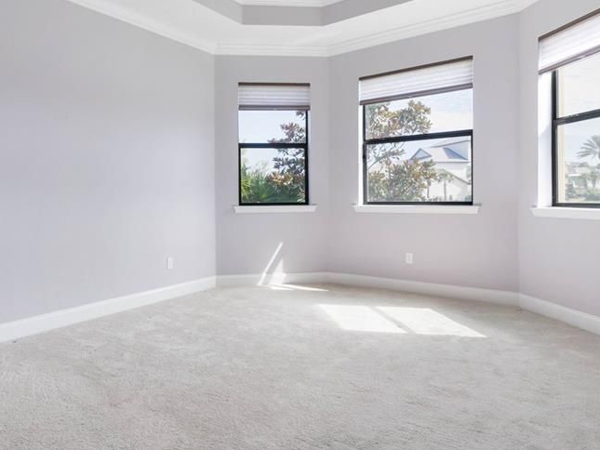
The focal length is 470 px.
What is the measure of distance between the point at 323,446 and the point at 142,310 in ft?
8.09

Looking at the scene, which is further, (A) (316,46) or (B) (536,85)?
(A) (316,46)

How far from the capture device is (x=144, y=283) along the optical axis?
414cm

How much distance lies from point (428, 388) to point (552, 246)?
2.03m

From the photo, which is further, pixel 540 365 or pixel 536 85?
pixel 536 85

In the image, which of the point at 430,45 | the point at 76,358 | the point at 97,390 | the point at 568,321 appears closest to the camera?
the point at 97,390

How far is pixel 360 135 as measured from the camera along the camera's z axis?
5101 mm

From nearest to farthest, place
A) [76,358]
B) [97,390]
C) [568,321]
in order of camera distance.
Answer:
[97,390] → [76,358] → [568,321]

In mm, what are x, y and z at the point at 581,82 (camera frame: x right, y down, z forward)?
(2041, -1060, 3748)

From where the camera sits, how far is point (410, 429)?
2.11 metres

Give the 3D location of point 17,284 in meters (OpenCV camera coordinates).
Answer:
(-1.97, 0.41, 3.10)

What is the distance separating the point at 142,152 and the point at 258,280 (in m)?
1.87

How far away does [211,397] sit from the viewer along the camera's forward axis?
7.63 ft

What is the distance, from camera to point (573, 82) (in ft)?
12.6

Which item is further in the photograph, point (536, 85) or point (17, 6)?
point (536, 85)

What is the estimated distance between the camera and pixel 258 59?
498cm

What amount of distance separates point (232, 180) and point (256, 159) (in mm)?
364

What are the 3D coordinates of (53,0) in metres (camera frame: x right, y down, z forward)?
(-1.84, -1.68, 3.24)

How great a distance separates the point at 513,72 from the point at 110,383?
3974mm

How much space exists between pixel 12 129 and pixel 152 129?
1.32 meters

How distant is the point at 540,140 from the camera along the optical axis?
403cm

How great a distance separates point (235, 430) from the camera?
6.62 ft

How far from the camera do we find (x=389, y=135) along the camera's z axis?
197 inches
